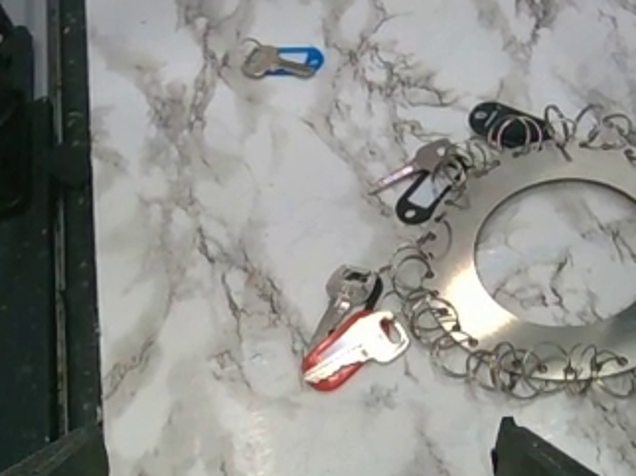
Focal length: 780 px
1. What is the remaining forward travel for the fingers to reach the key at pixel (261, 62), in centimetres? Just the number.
39.0
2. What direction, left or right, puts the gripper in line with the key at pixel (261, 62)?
left
